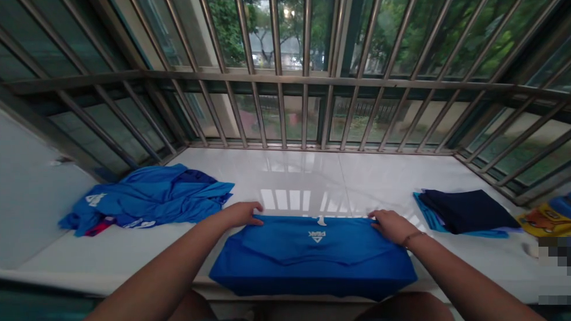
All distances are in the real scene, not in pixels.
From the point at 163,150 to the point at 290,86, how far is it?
70.3cm

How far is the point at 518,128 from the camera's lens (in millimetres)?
563

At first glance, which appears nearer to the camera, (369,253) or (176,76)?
(369,253)

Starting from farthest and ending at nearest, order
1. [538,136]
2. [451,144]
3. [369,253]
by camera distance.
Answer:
1. [451,144]
2. [538,136]
3. [369,253]

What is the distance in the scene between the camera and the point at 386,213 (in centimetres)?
47.6

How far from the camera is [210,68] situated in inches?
28.99

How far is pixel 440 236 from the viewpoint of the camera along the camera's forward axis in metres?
0.452

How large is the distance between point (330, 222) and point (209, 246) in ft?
1.060

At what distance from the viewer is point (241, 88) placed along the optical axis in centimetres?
76.8

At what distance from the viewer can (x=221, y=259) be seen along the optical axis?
0.480 metres

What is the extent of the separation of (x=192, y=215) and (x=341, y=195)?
866mm

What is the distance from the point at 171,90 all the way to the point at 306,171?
84.3cm

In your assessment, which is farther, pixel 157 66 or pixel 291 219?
pixel 157 66

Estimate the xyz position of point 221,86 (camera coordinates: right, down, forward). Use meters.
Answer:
(-0.251, -0.394, 0.784)

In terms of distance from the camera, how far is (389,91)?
77.7cm

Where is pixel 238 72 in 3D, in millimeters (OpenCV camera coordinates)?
(-165, -427, 705)

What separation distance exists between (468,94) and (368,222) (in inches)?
30.80

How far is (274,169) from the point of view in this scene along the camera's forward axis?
110.9 centimetres

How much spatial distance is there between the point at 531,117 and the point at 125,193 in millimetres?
1379

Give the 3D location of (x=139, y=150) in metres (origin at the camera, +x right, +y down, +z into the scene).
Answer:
(-0.571, -0.051, 0.818)

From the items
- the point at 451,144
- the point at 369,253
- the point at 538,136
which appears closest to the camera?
the point at 369,253

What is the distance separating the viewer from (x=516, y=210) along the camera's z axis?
1.705 feet
